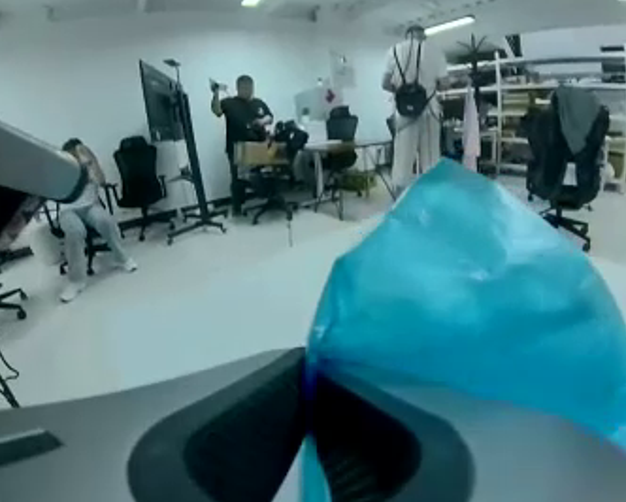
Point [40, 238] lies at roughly 239 cm from the camera.
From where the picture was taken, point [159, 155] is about 315 cm away.
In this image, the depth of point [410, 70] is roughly 201 cm.
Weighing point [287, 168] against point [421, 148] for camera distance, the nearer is point [421, 148].
